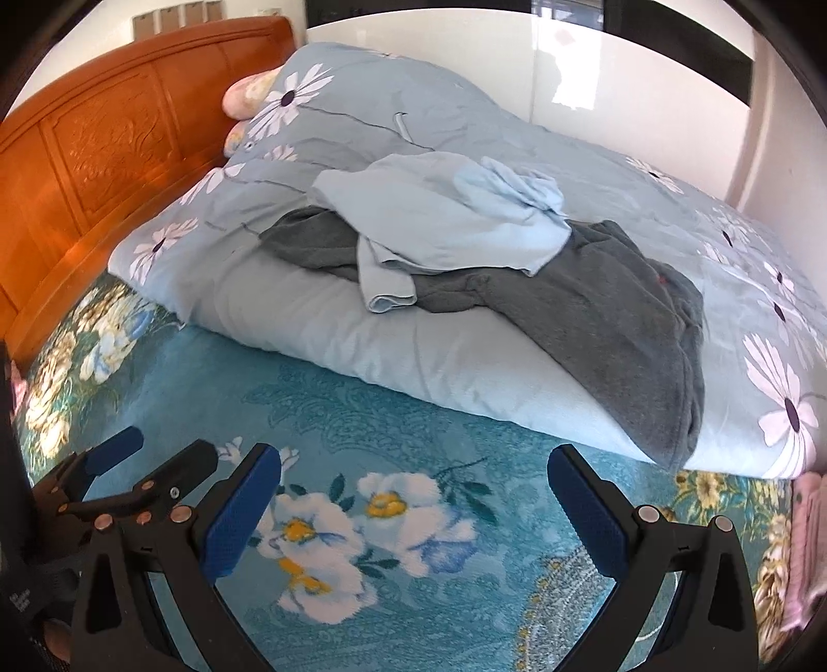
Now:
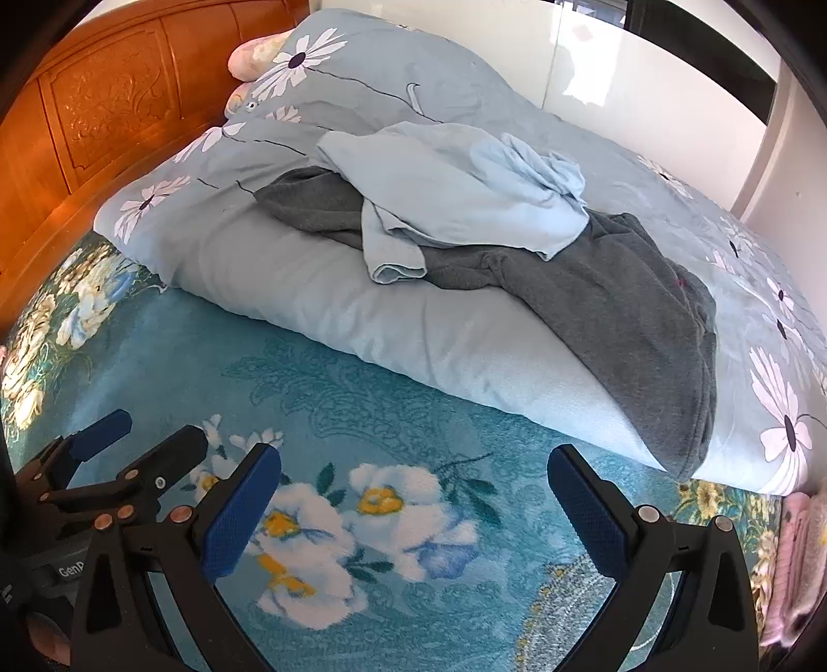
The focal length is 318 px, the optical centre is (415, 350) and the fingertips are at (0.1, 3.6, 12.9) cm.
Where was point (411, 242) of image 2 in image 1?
[403, 271]
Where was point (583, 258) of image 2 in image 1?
[565, 269]
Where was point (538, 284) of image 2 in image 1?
[521, 299]
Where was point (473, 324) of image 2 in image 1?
[461, 342]
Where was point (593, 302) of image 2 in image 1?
[574, 311]
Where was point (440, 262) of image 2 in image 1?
[429, 289]
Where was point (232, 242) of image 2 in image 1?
[242, 281]
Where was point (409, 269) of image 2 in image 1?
[400, 298]
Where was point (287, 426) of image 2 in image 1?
[301, 444]
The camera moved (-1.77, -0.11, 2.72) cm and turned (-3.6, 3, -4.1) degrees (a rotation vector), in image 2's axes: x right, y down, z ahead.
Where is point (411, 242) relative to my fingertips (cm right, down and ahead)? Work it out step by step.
In image 1: (403, 271)
Lens distortion: small
Corrected for the turn = (403, 271) rotated by (3.6, -3, 4.1) degrees = (392, 248)
Shift in x = 392 − 411 = -19 px
Pixels from centre = 392 − 415 = -23 px
Depth = (focal length × move right − pixels from centre × move ahead) ÷ shift = (318 × (-1.77) − (-23) × 2.72) ÷ (-19) = (-562.86 − (-62.56)) ÷ (-19) = -500.3 ÷ (-19) = 26.3 cm
Right of the camera ≈ -0.4 cm
Down from the camera ≈ -9.3 cm
Offset = (right, down, depth) − fingertips = (-0.4, -9.3, 26.3) − (0.1, 3.6, 12.9) = (-0.5, -12.9, 13.4) cm
If I closed now, would that point be between the fingertips? no
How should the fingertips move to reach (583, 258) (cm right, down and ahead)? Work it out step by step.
In image 1: (565, 269)
Lens distortion: too large to triangulate
Depth by eye ≈ 25.4 cm
Right of the camera ≈ 15.4 cm
Down from the camera ≈ -8.5 cm
Offset = (right, down, depth) − fingertips = (15.4, -8.5, 25.4) − (0.1, 3.6, 12.9) = (15.3, -12.1, 12.5) cm
If I closed now, would that point be between the fingertips? no
